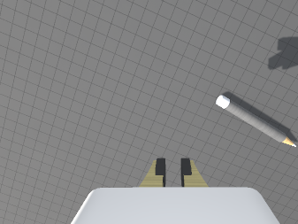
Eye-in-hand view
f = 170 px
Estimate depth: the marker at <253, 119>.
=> ~21.1 cm
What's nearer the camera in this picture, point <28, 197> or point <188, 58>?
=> point <188, 58>
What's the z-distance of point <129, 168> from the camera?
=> ~27.4 cm
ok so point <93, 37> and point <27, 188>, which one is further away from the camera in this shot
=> point <27, 188>
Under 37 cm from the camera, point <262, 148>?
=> yes
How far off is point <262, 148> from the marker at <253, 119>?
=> ~5.6 cm
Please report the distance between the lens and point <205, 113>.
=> ~23.1 cm
